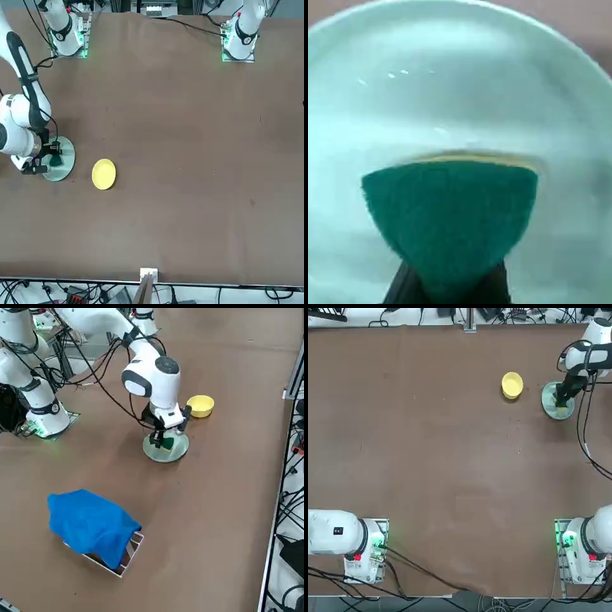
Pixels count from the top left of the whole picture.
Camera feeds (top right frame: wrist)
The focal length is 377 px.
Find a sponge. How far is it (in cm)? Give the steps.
Pixel: (449, 213)
Edges: (378, 228), (526, 228)
Apparent span = 526 − 378 = 148 px
True span ≈ 5.0 cm
Depth = focal length × true span / apparent span = 377 × 5.0 / 148 = 12.7 cm
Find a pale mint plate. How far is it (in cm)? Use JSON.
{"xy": [308, 108], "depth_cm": 16.2}
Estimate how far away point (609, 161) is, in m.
0.155
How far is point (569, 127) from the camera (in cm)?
15.5
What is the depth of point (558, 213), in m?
0.169
